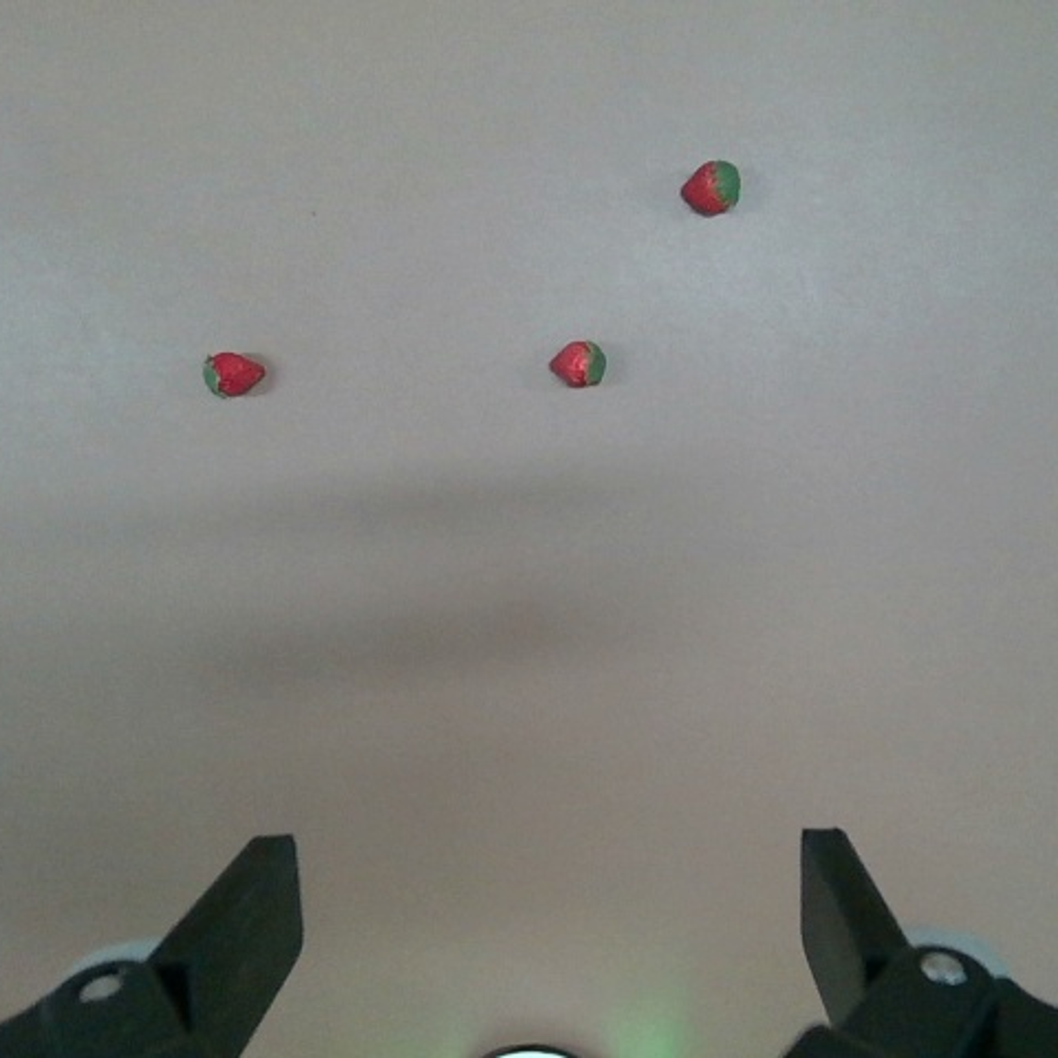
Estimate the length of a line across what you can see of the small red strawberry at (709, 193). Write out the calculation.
Real size ≈ 3.5 cm
Endpoints: (694, 209), (734, 168)
Size in pixels = √((734 − 694)² + (209 − 168)²) = 57 px
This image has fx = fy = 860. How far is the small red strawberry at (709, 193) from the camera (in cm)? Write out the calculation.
Depth = focal length × real size ÷ size in pixels = 860 × 3.5 ÷ 57 = 52.8 cm
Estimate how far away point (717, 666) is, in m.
0.643
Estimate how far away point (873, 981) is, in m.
0.111
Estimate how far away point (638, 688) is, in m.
0.647
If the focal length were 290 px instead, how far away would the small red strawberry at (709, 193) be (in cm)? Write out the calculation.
Depth = focal length × real size ÷ size in pixels = 290 × 3.5 ÷ 57 = 17.8 cm
